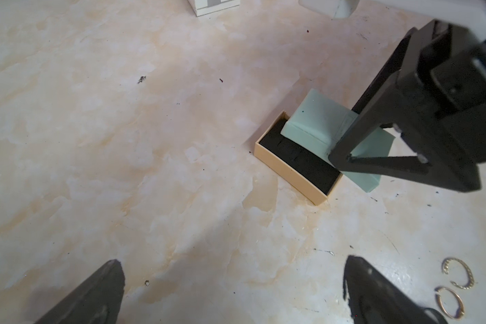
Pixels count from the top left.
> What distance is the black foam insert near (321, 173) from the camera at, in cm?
20.5
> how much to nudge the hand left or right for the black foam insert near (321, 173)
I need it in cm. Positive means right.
+8.0
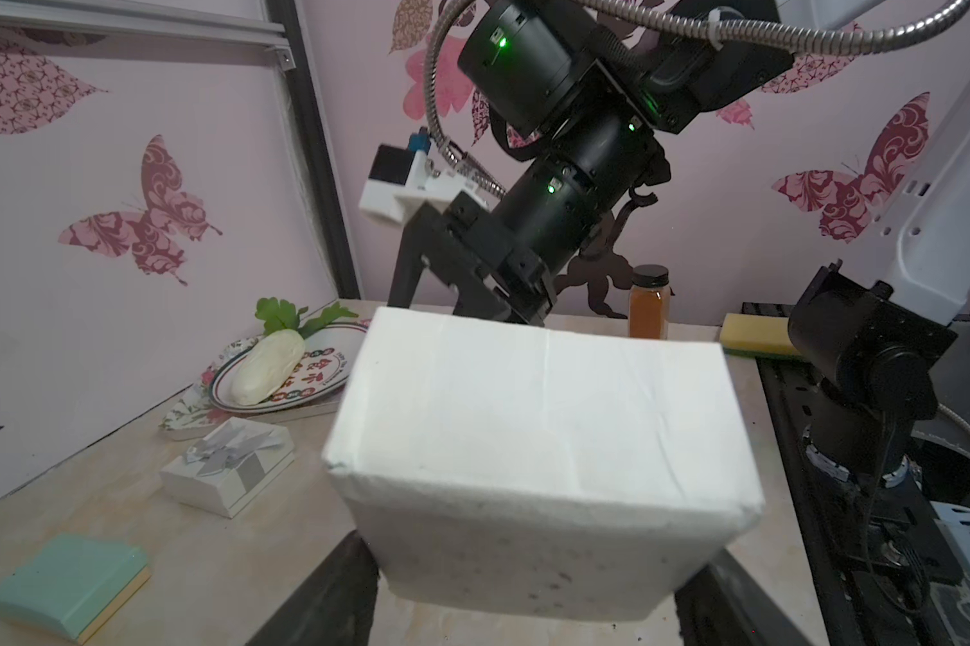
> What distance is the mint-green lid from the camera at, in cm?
28.9
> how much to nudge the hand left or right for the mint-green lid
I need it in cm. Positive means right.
-31.2
